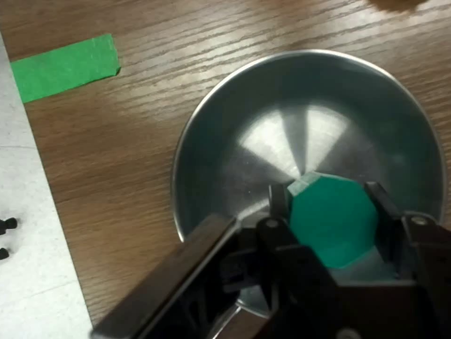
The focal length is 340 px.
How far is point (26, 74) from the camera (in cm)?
19.9
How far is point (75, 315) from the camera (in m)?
0.94
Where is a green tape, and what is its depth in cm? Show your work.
Pixel: (59, 69)
Endpoints: (16, 83), (116, 53)
Apparent size = sqrt((116 - 16)^2 + (83 - 53)^2) = 104 px
Real size: about 6.1 cm
Distance = focal length * real size / apparent size = 340 * 6.1 / 104 = 19.9 cm
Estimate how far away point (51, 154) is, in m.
0.20
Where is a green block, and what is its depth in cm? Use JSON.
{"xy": [335, 213], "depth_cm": 15.4}
